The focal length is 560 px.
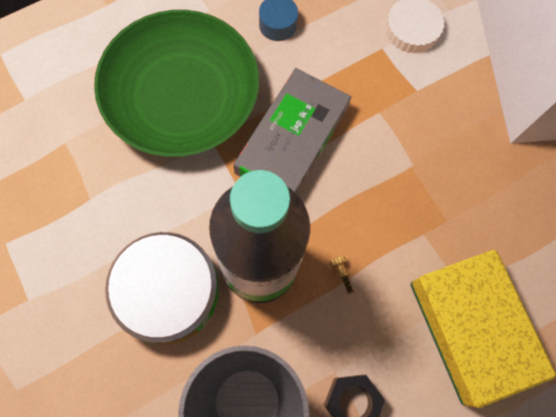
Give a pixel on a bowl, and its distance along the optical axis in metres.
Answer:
[176,83], 0.508 metres

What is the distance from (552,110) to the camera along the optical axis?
44.3cm

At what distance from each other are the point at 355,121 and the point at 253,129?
3.65 inches

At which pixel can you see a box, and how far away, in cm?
(294, 129), 47.8 cm

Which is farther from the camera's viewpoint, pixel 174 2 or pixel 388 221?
pixel 174 2

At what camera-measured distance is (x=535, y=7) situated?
44.4cm

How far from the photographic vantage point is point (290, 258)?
1.077ft

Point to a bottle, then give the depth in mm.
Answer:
(260, 240), 305 mm

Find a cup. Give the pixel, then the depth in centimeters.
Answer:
[243,410], 43.3 centimeters

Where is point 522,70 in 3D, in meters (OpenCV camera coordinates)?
(0.204, -0.115, 0.474)

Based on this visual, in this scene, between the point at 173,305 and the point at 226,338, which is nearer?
the point at 173,305

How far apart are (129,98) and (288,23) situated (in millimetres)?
158

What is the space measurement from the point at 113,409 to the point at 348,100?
316 millimetres

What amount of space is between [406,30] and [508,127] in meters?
0.127

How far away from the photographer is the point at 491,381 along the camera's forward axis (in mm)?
416

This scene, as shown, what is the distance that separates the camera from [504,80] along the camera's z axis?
0.506 meters

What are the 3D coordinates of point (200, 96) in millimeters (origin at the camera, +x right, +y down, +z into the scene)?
(-70, -101, 505)

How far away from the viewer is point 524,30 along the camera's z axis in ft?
1.525

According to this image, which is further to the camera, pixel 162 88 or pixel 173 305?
pixel 162 88

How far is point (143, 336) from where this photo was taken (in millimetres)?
416

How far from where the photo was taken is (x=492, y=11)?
51.8cm
